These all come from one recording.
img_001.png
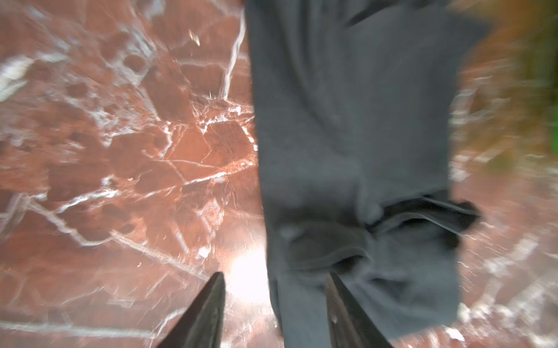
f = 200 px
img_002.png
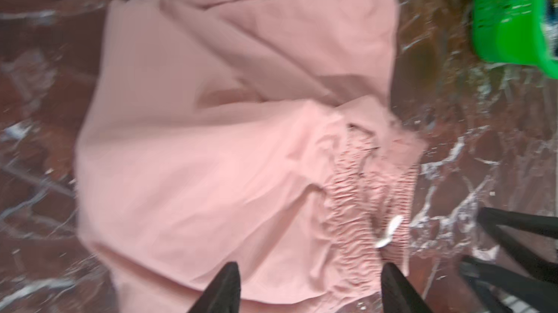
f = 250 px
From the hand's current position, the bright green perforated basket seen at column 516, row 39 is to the right.
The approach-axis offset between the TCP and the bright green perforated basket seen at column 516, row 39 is 24.6 centimeters.
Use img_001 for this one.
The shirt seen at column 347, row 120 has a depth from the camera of 20.2 centimeters.
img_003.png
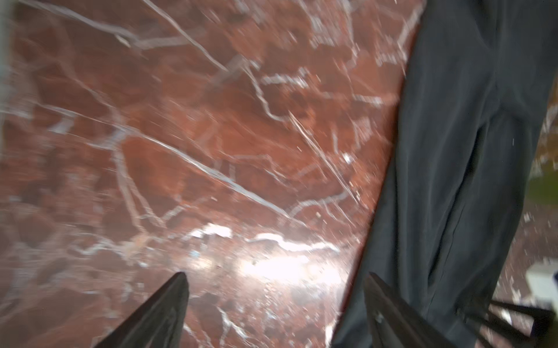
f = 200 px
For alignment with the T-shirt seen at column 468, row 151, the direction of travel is right.
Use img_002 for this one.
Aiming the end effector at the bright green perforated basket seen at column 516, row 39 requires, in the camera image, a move up.
